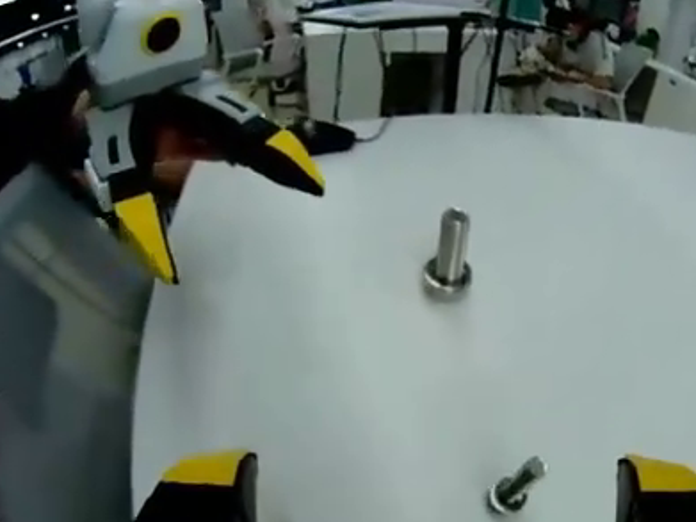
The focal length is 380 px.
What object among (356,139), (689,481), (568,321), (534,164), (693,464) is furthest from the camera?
(356,139)

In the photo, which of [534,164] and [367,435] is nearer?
[367,435]

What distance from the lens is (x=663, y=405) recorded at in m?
0.175

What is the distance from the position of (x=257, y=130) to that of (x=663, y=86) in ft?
11.628

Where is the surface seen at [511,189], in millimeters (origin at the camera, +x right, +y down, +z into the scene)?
(177, -82, 385)

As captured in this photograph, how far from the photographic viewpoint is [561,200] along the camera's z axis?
0.366 meters

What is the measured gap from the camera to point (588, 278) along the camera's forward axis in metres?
0.273

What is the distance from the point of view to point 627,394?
188mm

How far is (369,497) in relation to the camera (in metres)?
0.168

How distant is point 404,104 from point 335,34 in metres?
0.644

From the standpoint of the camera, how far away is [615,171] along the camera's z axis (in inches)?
16.77

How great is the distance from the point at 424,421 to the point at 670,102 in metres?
3.559

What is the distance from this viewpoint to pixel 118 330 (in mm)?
275

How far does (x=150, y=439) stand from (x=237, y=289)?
0.446 feet

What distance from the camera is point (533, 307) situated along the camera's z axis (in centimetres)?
25.6

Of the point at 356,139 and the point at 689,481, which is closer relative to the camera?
the point at 689,481

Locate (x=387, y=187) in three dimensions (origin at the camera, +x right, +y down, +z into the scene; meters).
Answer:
(0.040, -0.078, 0.397)

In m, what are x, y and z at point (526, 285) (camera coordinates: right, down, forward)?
(0.138, 0.018, 0.273)

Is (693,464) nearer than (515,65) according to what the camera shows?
Yes

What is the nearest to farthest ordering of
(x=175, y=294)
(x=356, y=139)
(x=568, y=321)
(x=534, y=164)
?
(x=568, y=321) → (x=175, y=294) → (x=534, y=164) → (x=356, y=139)

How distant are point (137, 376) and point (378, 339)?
181 millimetres

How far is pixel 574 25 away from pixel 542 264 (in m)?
2.124

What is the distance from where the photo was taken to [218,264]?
0.324m
